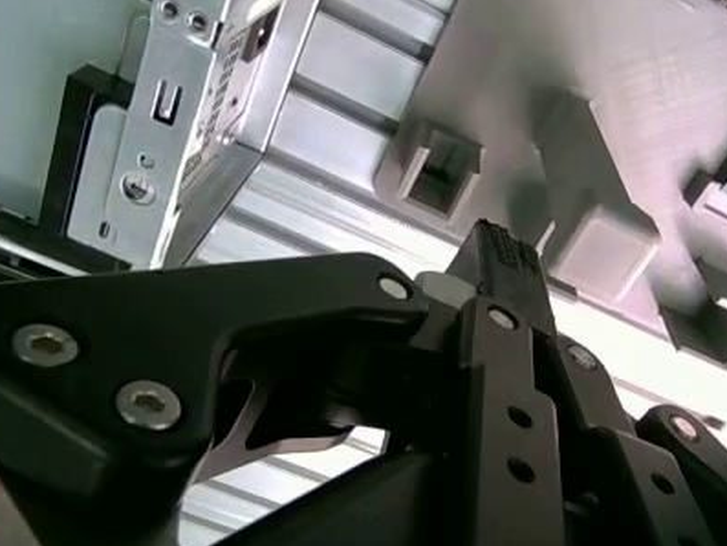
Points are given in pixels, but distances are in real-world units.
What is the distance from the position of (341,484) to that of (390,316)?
3.7 centimetres

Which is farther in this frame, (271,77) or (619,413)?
(271,77)

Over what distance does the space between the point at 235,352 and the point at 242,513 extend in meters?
0.46

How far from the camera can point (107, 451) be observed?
2.75 inches

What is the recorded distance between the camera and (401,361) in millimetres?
114

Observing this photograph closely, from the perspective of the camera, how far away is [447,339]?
0.389 feet

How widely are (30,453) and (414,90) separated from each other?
304 mm

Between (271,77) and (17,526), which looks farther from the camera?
(271,77)

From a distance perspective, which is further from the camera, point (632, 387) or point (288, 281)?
point (632, 387)

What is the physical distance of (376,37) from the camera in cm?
34.7

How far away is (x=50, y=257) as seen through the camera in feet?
0.74

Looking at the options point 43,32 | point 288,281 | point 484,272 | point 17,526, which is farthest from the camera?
point 43,32

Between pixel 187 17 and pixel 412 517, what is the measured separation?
0.14 m

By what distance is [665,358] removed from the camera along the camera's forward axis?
1.347 feet

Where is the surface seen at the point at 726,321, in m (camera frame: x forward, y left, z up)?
(0.368, -0.194, -0.026)

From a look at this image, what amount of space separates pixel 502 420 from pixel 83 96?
15.4cm

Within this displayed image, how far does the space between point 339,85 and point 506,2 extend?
8.8 centimetres

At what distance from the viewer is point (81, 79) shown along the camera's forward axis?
19.7 centimetres

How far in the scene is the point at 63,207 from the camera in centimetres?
21.4

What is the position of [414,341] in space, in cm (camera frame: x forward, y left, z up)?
(11.6, -0.8, -1.1)

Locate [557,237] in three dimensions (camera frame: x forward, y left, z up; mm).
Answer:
(239, -65, 12)

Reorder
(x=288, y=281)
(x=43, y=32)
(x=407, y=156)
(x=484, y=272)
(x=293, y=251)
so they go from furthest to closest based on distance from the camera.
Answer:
(x=293, y=251) → (x=407, y=156) → (x=43, y=32) → (x=484, y=272) → (x=288, y=281)

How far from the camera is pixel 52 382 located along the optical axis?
0.245 feet
